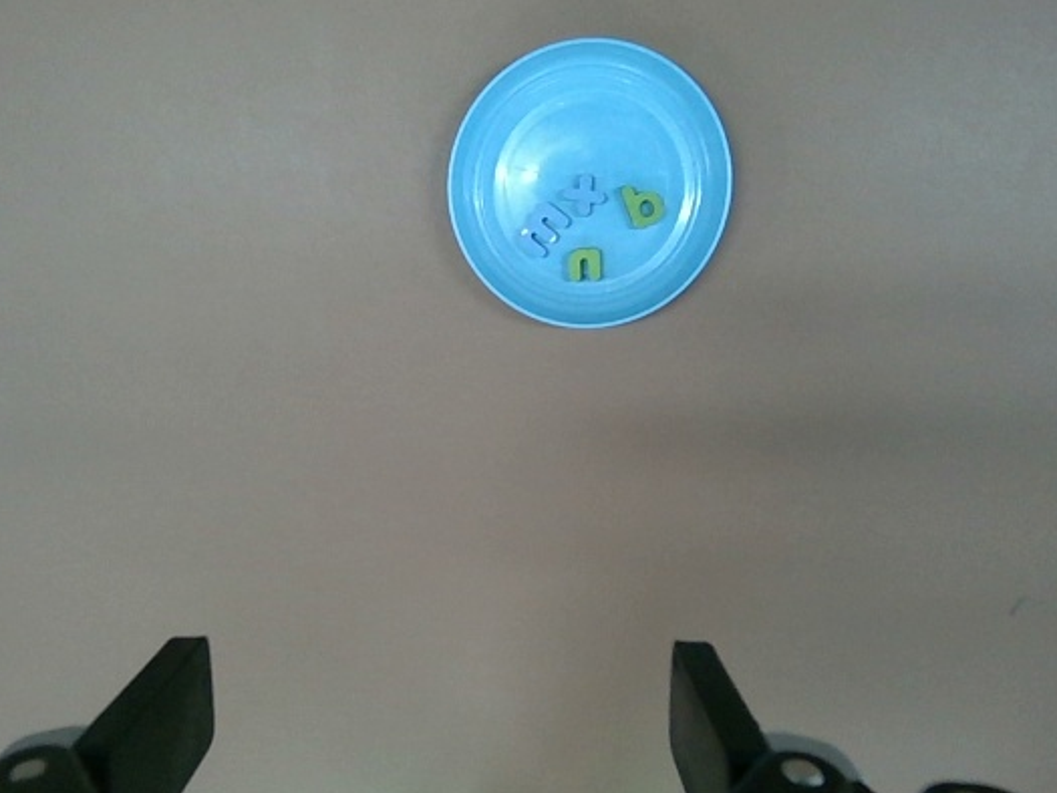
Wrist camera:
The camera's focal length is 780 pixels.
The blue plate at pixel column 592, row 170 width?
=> 20 cm.
